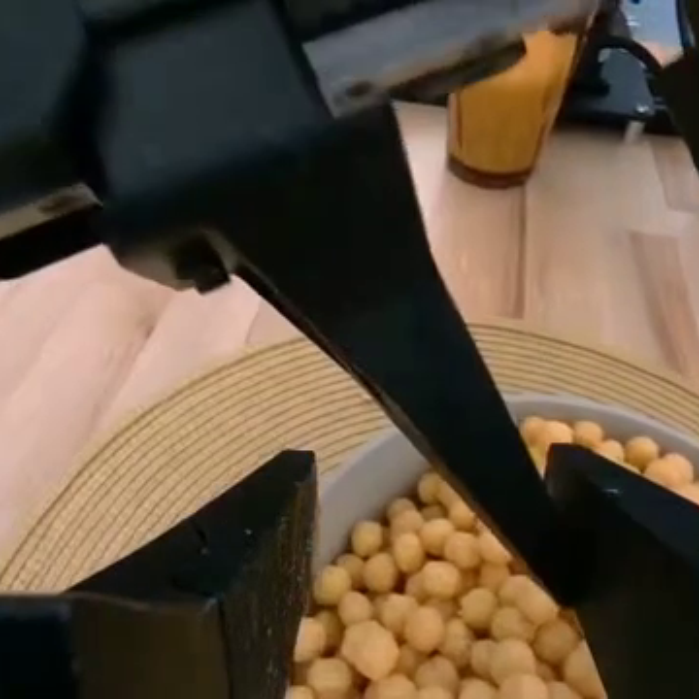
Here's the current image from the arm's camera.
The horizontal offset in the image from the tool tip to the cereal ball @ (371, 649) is 1 cm to the left.
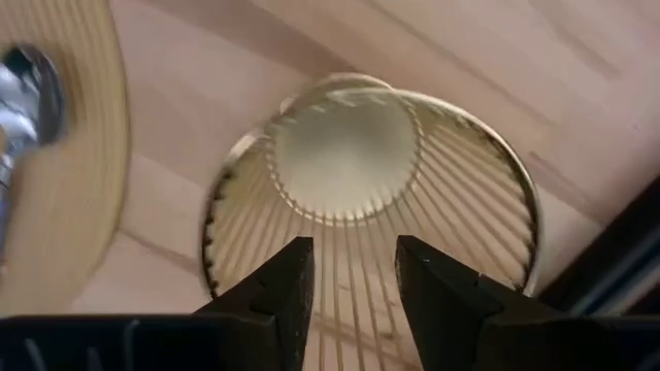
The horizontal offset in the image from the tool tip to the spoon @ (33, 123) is 15 cm to the left.
